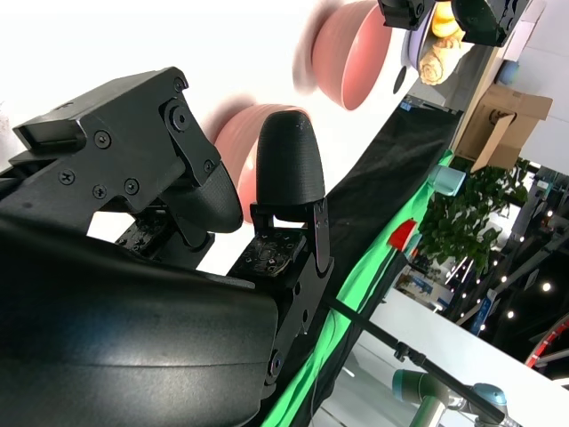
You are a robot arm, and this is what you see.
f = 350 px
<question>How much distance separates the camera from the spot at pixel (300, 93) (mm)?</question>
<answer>I'd say 419 mm.</answer>
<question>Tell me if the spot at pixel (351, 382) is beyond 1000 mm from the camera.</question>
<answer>Yep.</answer>
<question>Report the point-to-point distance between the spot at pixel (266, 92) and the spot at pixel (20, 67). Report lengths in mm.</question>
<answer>I'd say 226 mm.</answer>
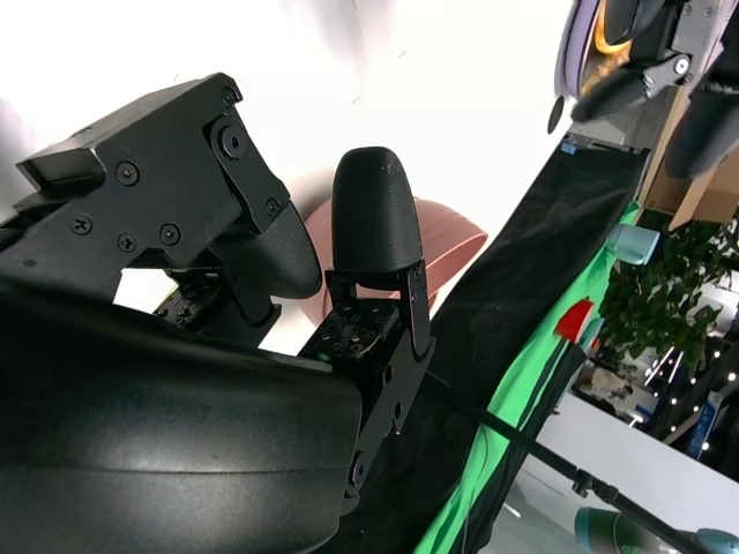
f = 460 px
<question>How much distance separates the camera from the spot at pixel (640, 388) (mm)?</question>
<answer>I'd say 4337 mm.</answer>
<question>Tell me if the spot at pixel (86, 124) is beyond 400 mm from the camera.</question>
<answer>Nope.</answer>
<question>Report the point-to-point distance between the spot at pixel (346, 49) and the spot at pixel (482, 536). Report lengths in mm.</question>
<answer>I'd say 1229 mm.</answer>
